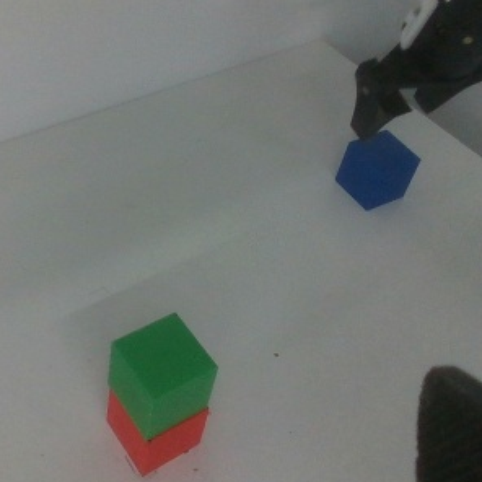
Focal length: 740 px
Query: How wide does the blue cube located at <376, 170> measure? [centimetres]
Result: 7.1 centimetres.
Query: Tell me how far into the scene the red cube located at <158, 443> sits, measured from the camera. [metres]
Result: 0.486 metres.
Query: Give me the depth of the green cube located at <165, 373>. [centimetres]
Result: 44.9 centimetres.
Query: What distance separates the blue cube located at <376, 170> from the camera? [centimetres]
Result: 68.6 centimetres.
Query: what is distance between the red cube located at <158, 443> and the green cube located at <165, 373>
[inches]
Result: 2.6 inches.
